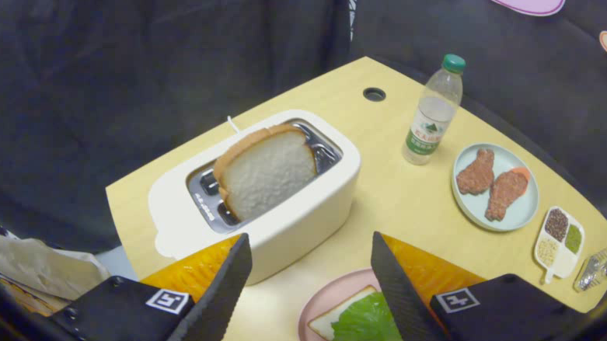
<question>What's the depth to the spot at (x=459, y=152)?
A) 33.4in
B) 15.8in
C) 70.4in
D) 148.7in</question>
<answer>B)</answer>
<question>distance from the spot at (x=281, y=228) to the spot at (x=459, y=152)?
A) 14.5in
B) 28.0in
C) 54.3in
D) 7.5in</question>
<answer>A)</answer>
<question>Need depth of the spot at (x=330, y=252) from the camera.
A) 9.2in
B) 13.9in</question>
<answer>B)</answer>
